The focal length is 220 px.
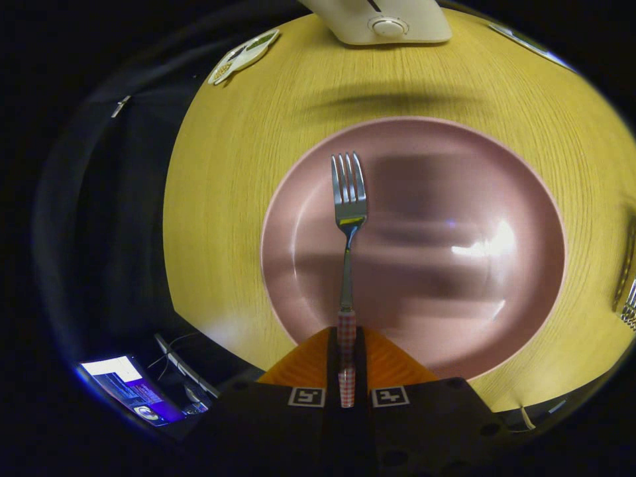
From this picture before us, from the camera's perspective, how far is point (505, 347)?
83 mm

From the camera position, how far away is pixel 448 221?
11.7 centimetres

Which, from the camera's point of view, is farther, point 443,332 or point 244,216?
point 244,216

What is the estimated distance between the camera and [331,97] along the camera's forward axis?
162 mm

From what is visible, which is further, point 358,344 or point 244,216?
point 244,216

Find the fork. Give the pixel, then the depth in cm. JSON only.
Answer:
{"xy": [346, 219], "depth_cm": 14.8}

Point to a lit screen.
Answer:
[126, 387]

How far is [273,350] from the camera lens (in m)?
0.217

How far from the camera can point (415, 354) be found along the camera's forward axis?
0.125m

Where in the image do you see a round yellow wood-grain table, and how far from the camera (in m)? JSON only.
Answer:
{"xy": [238, 152], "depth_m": 0.229}

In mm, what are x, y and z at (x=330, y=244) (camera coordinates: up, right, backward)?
(-5, 9, -157)

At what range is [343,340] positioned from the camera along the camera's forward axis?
11.4 cm

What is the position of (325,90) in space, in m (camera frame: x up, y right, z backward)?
(0.167, 0.000, -0.165)

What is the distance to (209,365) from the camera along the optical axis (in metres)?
0.711

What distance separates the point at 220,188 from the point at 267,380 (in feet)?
0.794

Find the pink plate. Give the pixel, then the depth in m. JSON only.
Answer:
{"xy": [517, 199], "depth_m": 0.087}

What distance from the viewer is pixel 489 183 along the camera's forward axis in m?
0.097

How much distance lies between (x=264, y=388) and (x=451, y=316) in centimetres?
12.3

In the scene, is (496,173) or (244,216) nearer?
(496,173)

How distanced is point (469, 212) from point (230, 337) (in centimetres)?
31.9

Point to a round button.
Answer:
(386, 22)

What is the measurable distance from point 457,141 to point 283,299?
17.6 cm
